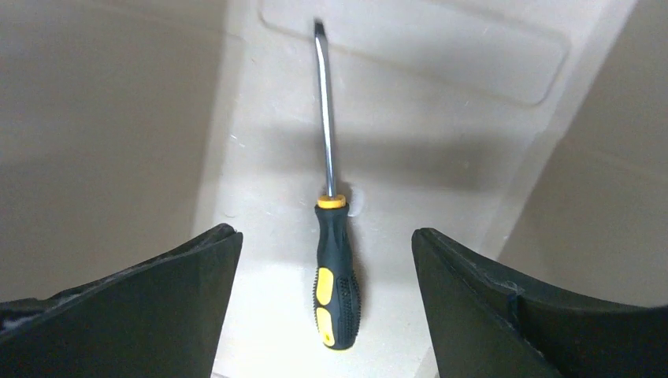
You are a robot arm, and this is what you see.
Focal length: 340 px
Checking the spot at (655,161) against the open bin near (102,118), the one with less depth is the spot at (655,161).
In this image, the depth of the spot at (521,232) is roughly 20.1 cm.
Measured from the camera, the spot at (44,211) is 24.2 cm away.
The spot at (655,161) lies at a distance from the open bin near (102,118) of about 28.9 cm.
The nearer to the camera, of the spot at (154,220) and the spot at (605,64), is the spot at (605,64).
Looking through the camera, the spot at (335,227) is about 20.2 cm away.
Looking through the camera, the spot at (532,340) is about 6.0 cm away.
